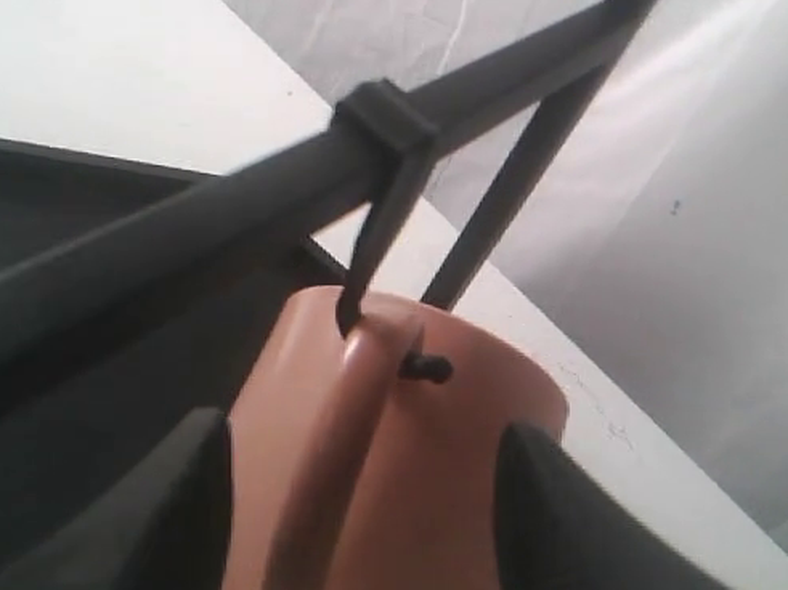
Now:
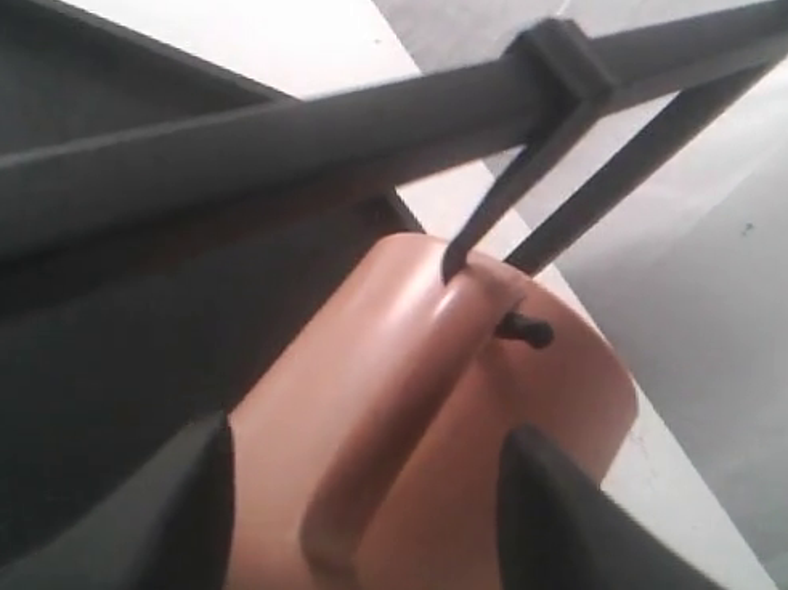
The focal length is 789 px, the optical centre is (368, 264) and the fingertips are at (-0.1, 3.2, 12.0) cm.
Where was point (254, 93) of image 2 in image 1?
[175, 180]
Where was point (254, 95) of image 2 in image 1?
[174, 182]
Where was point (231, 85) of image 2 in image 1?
[151, 177]
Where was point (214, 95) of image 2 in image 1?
[137, 190]
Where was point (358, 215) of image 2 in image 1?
[278, 270]
